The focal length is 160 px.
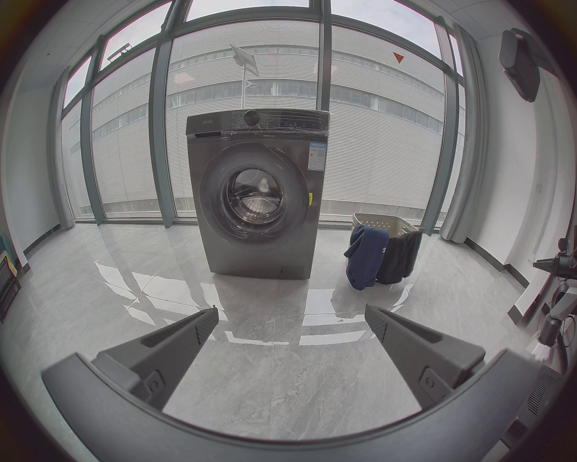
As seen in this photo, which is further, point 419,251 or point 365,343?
point 419,251

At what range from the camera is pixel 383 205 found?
1.507 metres

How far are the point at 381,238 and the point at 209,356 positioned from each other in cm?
90.5

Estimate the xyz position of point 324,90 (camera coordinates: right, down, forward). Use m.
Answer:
(0.277, -1.053, 0.909)

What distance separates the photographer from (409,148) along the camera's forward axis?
1.219m

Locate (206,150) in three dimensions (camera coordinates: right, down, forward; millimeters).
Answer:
(-334, -329, 559)

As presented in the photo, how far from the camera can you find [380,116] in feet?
3.620

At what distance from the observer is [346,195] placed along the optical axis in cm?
145.4

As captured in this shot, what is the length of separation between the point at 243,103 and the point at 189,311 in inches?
59.32

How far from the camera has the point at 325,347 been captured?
533mm

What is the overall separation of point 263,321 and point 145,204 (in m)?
1.845

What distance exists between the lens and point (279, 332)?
59.3 centimetres

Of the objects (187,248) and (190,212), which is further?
(190,212)

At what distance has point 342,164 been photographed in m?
1.324

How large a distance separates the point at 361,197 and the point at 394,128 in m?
0.767

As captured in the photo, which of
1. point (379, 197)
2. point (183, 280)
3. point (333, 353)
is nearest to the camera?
point (333, 353)

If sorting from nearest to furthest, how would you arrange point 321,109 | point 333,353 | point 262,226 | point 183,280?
point 333,353, point 262,226, point 183,280, point 321,109

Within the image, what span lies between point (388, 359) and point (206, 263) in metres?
1.115

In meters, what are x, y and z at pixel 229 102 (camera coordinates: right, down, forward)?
(-0.489, -1.072, 1.034)

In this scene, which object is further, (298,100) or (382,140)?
(382,140)

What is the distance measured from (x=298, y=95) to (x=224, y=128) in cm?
92.7

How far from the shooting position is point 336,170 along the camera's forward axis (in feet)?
4.427

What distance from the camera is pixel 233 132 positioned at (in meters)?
0.524
